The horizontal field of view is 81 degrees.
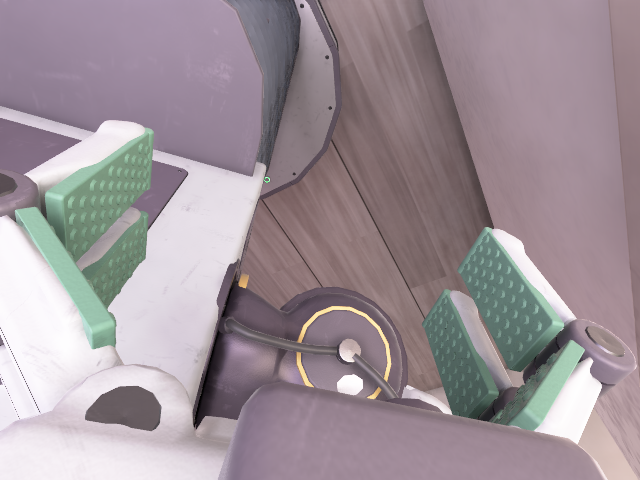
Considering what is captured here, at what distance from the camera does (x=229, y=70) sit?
322mm

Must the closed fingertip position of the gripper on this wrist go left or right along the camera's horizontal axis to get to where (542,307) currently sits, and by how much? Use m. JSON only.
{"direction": "right", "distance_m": 0.062}

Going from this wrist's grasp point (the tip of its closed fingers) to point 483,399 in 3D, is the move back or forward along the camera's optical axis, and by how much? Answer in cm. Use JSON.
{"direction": "back", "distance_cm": 2.4}

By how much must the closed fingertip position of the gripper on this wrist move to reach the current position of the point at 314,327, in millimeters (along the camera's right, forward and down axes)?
(0, 117, 58)

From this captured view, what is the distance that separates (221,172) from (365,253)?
45.00 inches

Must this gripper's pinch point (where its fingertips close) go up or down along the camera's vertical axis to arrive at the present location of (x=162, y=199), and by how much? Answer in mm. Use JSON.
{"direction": "up", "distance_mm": 33}

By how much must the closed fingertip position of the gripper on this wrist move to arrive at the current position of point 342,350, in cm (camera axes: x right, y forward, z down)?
(1.8, 10.6, 7.0)

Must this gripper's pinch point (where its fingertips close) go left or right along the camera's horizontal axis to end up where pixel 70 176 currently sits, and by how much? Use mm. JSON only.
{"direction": "left", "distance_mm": 51}

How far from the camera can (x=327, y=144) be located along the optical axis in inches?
37.61

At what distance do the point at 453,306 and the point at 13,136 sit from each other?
14.20 inches

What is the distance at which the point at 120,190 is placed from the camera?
100mm

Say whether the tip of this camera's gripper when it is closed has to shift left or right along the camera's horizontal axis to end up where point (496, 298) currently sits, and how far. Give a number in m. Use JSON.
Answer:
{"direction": "right", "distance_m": 0.058}

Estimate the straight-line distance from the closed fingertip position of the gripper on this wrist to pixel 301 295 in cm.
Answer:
14.8

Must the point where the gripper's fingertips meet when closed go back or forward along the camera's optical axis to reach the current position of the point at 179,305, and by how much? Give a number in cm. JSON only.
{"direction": "forward", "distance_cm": 8.7}

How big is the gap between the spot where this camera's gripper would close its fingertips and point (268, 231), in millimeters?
1298

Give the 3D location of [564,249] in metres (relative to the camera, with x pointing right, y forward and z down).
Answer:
(0.446, 0.686, 0.017)

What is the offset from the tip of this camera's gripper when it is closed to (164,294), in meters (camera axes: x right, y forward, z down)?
(-0.090, 0.090, 0.032)

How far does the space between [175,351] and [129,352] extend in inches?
0.86

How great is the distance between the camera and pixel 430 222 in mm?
1384

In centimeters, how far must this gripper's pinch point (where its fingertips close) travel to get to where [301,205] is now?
122.5
